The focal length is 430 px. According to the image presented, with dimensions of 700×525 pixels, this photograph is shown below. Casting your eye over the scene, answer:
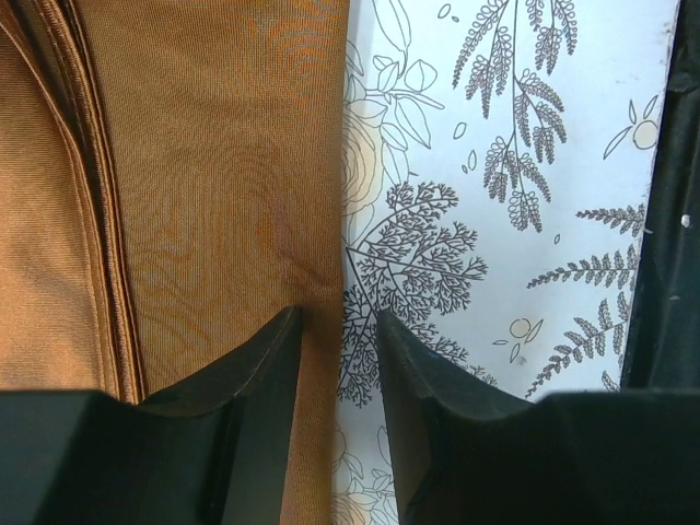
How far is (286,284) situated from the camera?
149 millimetres

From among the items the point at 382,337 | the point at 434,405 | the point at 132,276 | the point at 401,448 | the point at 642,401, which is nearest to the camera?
the point at 642,401

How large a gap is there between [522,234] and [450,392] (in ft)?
0.28

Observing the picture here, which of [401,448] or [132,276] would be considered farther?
[132,276]

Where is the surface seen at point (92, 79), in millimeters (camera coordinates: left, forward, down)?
(76, 130, -57)

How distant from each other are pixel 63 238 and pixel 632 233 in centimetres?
19.0

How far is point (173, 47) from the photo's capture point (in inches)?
5.10

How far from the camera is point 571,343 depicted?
15.3 cm

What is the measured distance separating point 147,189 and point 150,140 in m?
0.02

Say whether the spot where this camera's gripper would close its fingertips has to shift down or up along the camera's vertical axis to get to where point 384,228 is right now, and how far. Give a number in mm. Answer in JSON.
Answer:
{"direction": "up", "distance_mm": 31}

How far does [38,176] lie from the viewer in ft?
0.45

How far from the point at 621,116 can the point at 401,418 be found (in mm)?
117

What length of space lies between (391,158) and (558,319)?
8.2cm

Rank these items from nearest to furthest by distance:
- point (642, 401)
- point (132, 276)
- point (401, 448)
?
point (642, 401), point (401, 448), point (132, 276)

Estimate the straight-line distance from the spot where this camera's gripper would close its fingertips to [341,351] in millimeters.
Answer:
15

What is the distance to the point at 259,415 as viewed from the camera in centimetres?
7.8

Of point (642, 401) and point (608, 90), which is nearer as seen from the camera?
point (642, 401)

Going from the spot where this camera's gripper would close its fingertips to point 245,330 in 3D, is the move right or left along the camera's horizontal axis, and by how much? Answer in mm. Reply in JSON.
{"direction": "left", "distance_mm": 33}

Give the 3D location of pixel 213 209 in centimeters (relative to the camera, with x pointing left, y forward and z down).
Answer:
(4.2, 14.3, -1.9)

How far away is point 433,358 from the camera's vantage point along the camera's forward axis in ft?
0.32

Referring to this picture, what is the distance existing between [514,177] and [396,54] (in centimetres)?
5.4

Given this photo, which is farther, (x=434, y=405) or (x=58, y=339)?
(x=58, y=339)

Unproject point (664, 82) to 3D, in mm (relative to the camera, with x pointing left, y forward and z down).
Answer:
(-98, 129, -56)

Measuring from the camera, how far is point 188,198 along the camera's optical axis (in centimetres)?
14.2

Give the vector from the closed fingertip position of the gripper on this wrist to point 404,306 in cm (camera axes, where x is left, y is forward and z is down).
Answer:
(-2.3, 0.2, -0.4)

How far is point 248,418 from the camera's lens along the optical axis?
0.226 ft

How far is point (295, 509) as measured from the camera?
0.17 metres
